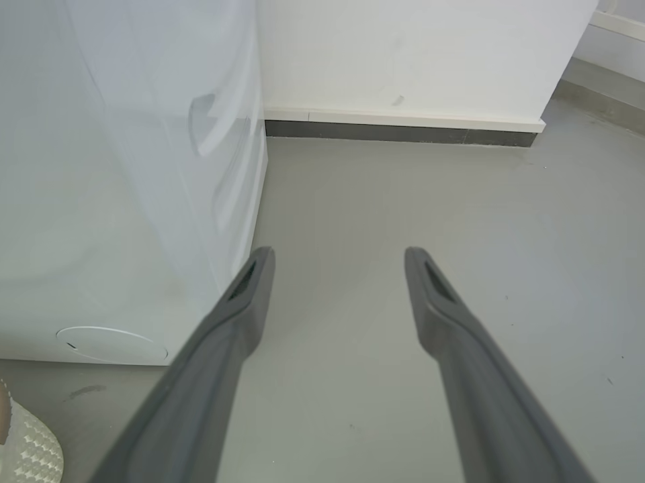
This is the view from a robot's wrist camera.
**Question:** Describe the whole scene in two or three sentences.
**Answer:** The view looks down at a smooth grey floor, with two grey gripper fingers reaching in from the bottom. A glossy white appliance stands on the left, and a pale upright surface with a dark strip along its base is at the back. Part of a light, textured item shows in the bottom left corner.

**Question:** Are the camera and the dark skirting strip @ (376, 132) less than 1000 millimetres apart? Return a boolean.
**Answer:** True

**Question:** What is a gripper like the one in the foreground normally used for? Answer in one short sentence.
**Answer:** It is used for grasping and picking up objects.

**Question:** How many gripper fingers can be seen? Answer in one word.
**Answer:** Two

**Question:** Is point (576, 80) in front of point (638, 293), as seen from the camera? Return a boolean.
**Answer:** False

